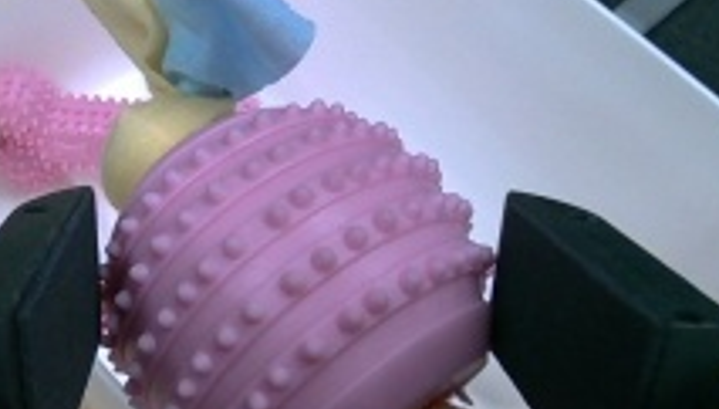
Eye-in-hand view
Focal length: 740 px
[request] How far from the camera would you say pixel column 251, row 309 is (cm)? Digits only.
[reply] 8.6
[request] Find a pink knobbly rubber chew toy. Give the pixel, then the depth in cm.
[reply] column 38, row 126, 28.3 cm
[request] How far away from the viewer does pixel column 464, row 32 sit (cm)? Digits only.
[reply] 27.6
